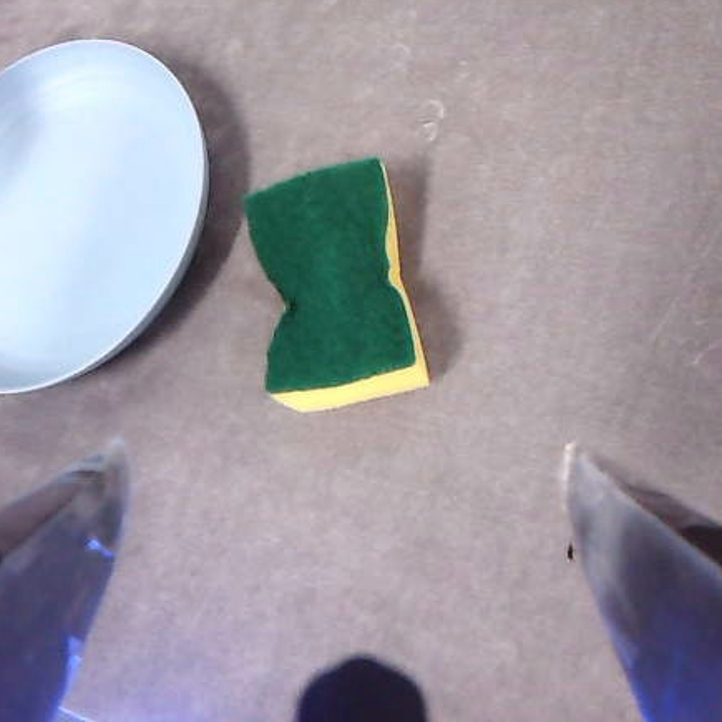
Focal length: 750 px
camera depth of the cloth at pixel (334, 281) (m): 0.32
